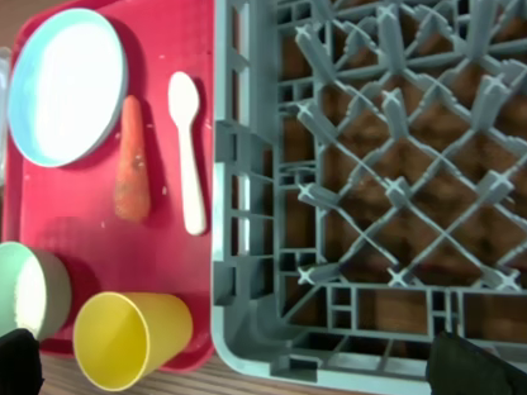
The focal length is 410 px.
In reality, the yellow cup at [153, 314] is 9.5 centimetres wide.
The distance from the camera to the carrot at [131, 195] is 39.0 centimetres.
